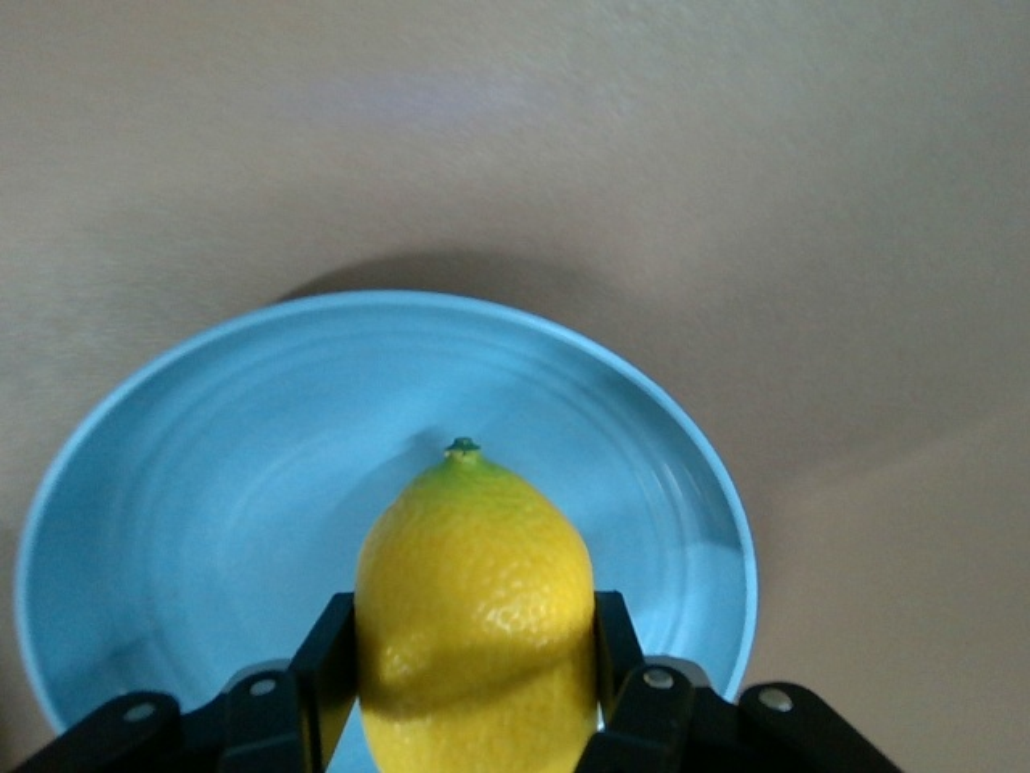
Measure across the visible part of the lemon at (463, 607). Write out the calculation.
True span ~ 5.7 cm
Opposite edges: (354, 613), (593, 602)
Apparent span = sqrt((593 - 354)**2 + (613 - 602)**2) = 239 px
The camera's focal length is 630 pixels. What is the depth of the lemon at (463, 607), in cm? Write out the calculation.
Distance from the camera = focal length * true span / apparent span = 630 * 5.7 / 239 = 15.0 cm
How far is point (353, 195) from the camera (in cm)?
16.6
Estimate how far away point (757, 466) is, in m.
0.200
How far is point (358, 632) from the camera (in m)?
0.146
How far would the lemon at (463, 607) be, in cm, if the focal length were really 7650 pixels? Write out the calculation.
Distance from the camera = focal length * true span / apparent span = 7650 * 5.7 / 239 = 182.4 cm
